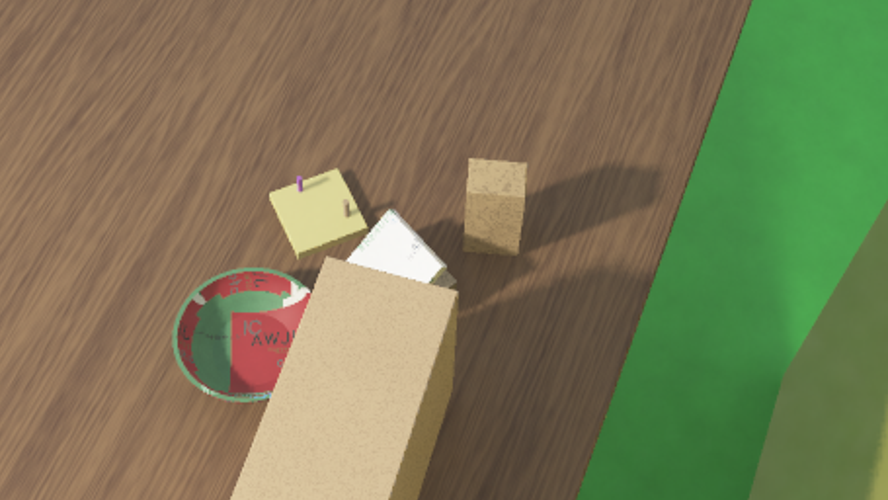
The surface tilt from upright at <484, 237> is 0 deg.
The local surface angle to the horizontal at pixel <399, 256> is 38 deg.
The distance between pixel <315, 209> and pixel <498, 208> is 16.1 centimetres.
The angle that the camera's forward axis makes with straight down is 31 deg.
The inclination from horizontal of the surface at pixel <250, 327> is 0 deg.
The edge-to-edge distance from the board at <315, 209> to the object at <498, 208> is 7.8 centimetres.
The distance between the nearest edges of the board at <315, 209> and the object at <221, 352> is 4.0 centimetres.
